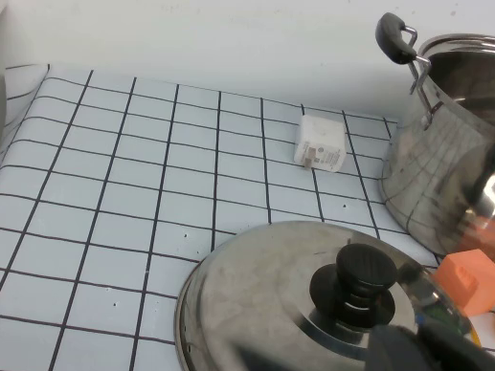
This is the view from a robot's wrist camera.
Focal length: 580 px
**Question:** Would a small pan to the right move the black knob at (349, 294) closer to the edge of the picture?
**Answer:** no

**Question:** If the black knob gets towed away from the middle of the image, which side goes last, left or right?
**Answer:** left

